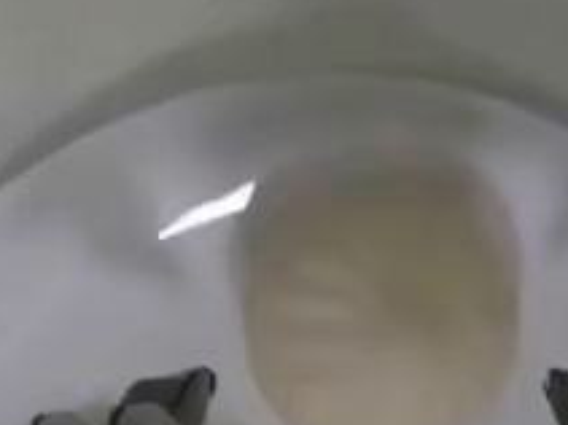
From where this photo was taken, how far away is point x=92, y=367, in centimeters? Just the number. 25.0
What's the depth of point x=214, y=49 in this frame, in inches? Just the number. 10.3
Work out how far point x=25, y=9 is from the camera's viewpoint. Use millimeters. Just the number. 260
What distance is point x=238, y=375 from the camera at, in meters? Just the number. 0.254
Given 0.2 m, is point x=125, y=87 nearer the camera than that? no
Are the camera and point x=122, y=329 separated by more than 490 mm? no
